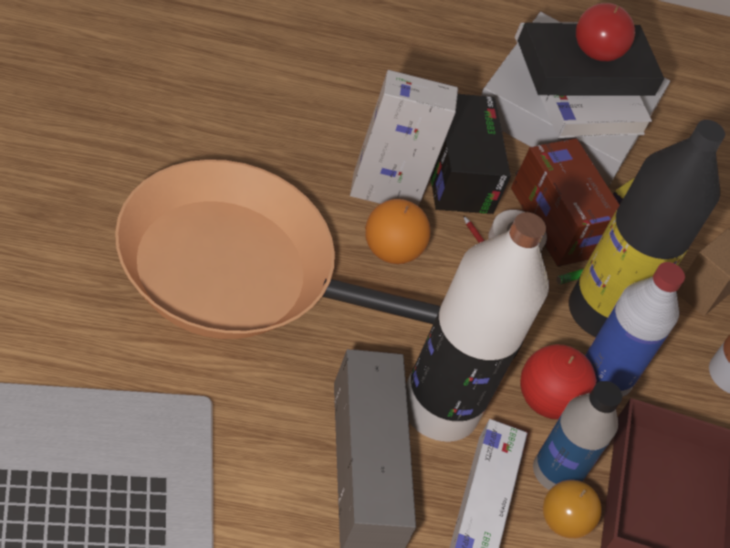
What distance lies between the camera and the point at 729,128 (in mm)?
1976

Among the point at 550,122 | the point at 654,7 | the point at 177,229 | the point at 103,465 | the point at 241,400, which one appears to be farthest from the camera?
the point at 654,7

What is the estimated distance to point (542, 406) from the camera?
5.162 ft

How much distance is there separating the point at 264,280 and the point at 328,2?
48.6 cm

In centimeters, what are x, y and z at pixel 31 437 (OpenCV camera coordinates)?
(-32.6, 16.0, 144.2)

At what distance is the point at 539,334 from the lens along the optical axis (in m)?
1.683

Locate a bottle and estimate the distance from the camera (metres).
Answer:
(578, 436), 1.477 metres

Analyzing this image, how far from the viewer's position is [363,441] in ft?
4.794

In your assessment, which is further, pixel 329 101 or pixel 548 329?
pixel 329 101

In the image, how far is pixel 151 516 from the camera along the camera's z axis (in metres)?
1.419

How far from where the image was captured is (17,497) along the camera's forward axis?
139.9cm

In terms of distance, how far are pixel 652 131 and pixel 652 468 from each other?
1.720 feet

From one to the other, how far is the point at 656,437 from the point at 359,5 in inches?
28.05

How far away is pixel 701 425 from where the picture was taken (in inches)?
63.24

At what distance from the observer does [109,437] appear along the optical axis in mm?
1462

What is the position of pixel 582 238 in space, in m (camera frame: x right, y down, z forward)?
(0.254, -0.041, 1.721)

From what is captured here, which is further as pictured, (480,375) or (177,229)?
(177,229)

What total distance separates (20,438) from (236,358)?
0.249 meters
